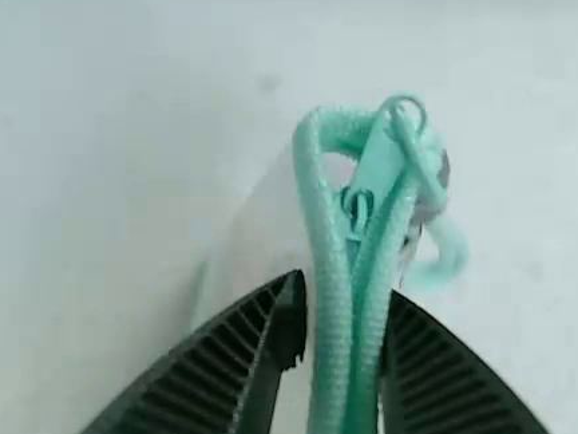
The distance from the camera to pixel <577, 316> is 26.8 cm.
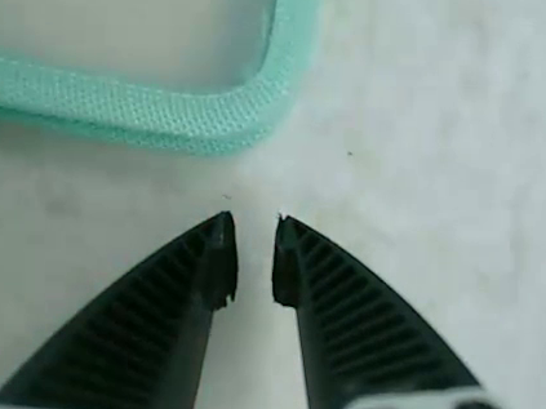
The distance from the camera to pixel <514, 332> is 18.2 cm.
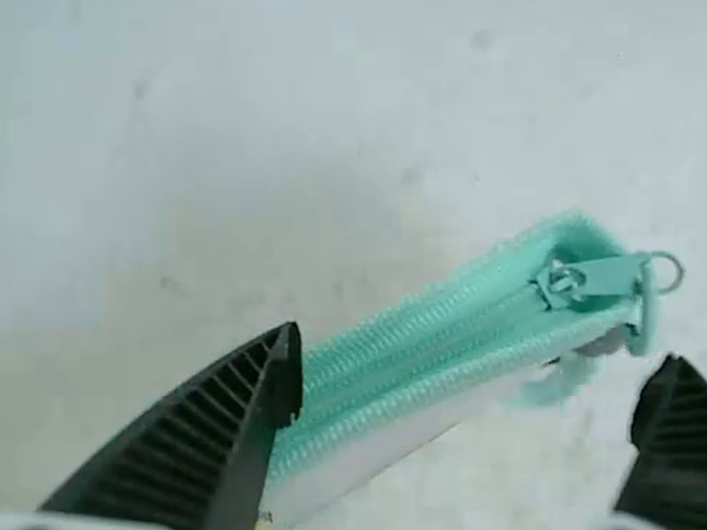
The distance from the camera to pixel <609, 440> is 31.6 cm.
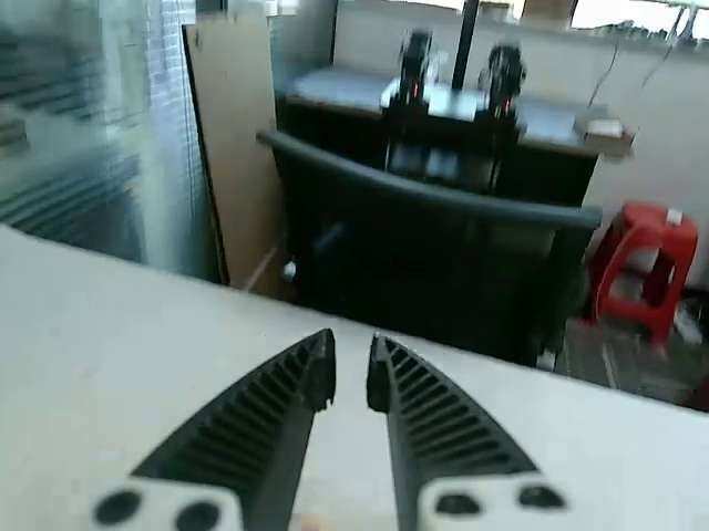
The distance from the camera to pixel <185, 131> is 130.5 cm.
